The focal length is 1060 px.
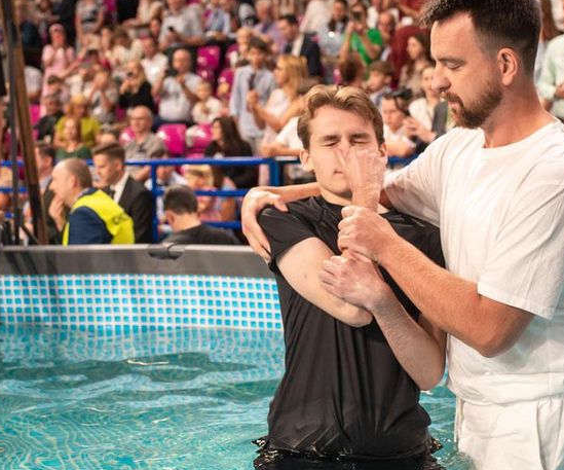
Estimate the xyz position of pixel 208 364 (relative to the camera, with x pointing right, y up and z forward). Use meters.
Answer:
(-0.34, -0.59, 4.81)

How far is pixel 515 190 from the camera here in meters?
2.08

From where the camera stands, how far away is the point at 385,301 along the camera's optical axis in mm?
2143

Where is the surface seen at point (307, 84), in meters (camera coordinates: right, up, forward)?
(0.18, 1.06, 7.53)

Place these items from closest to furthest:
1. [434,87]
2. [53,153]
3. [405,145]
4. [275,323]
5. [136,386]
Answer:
[434,87]
[136,386]
[275,323]
[405,145]
[53,153]

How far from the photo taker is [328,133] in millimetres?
2362

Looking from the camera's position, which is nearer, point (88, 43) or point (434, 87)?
point (434, 87)

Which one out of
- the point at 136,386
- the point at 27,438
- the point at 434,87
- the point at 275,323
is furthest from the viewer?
the point at 275,323

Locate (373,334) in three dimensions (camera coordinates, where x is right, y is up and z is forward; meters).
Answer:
(0.20, -0.22, 2.38)

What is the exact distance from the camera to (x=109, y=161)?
6.86m

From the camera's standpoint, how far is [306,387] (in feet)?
7.95

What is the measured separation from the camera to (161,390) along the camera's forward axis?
4328mm

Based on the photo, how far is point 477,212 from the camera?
7.20ft

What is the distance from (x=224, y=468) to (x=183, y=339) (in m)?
2.24

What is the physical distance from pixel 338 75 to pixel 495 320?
21.0ft

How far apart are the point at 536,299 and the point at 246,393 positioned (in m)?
2.34

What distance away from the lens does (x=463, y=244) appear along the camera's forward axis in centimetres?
224

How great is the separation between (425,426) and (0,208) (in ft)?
23.7

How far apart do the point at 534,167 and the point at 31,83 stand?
37.2 ft

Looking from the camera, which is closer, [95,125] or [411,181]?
[411,181]

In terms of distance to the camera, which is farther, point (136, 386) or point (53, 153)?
point (53, 153)

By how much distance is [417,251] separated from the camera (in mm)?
2123

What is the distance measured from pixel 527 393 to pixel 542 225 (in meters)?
0.37
